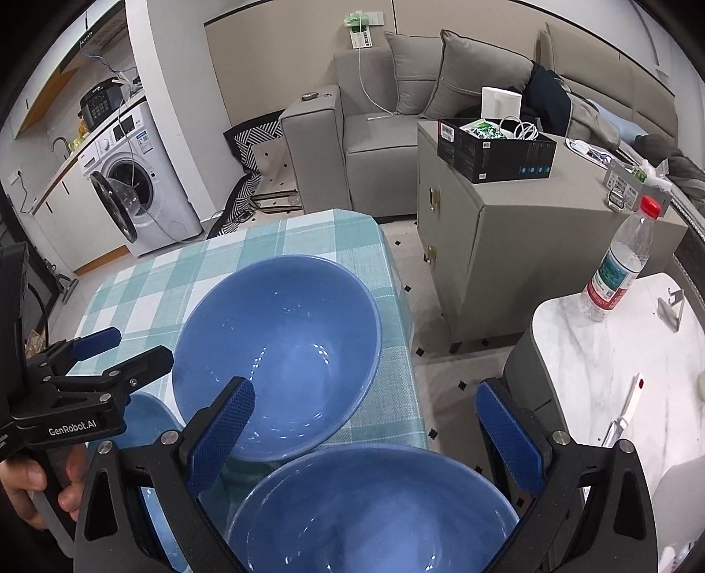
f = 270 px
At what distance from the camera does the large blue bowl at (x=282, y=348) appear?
9.7 in from the camera.

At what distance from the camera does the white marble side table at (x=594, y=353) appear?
11.9 in from the camera.

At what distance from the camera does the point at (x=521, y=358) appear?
15.2 in from the camera.

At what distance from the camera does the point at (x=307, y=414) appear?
8.3 in from the camera.

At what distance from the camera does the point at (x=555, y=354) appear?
12.4 in from the camera.

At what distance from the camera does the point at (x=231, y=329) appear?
9.0 in from the camera.

